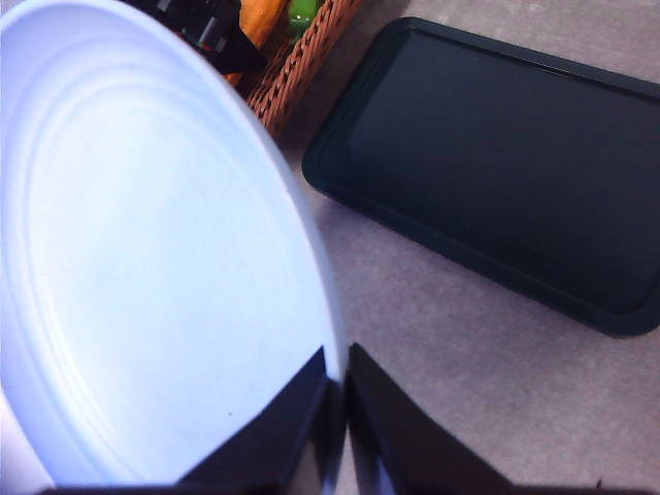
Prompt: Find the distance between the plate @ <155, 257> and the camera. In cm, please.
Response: Somewhere near 16.5 cm.

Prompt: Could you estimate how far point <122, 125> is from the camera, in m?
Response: 0.157 m, roughly.

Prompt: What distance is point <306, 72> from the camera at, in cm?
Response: 36.1 cm.

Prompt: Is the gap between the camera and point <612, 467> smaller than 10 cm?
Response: no

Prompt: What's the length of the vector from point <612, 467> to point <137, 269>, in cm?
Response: 26.8 cm or so.

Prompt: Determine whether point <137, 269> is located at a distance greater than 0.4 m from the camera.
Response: no

